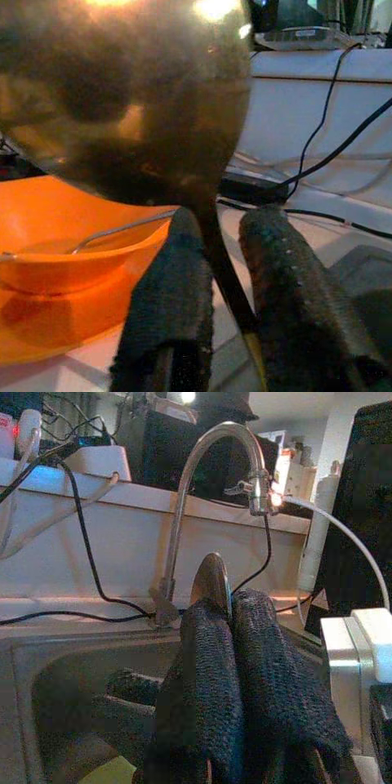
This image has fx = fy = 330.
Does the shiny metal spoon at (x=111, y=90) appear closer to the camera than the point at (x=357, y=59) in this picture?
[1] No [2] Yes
[2] Yes
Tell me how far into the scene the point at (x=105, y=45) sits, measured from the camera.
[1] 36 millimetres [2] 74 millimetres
[2] 74 millimetres
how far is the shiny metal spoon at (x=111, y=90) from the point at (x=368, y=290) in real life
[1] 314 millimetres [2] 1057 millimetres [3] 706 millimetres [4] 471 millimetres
[1] 314 millimetres
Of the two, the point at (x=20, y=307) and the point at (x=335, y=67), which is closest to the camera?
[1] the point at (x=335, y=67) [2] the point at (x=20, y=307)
[2] the point at (x=20, y=307)
